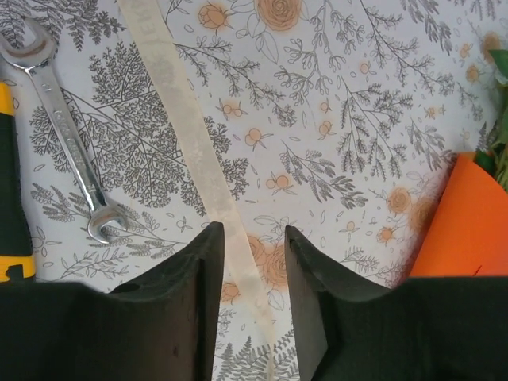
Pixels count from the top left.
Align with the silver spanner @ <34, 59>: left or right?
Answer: left
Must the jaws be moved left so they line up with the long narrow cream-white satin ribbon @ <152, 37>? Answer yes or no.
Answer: Yes
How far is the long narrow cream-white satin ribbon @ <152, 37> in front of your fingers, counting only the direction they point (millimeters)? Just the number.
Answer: 140
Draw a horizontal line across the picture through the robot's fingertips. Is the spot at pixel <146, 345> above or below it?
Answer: Below
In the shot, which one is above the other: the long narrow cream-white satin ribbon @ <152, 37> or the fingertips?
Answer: The long narrow cream-white satin ribbon @ <152, 37>
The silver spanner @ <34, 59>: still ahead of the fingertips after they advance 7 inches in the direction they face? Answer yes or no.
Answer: No
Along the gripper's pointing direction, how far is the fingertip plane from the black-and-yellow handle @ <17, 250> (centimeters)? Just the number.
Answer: 1.4
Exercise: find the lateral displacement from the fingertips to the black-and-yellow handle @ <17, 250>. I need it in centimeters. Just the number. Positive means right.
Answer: -15.0
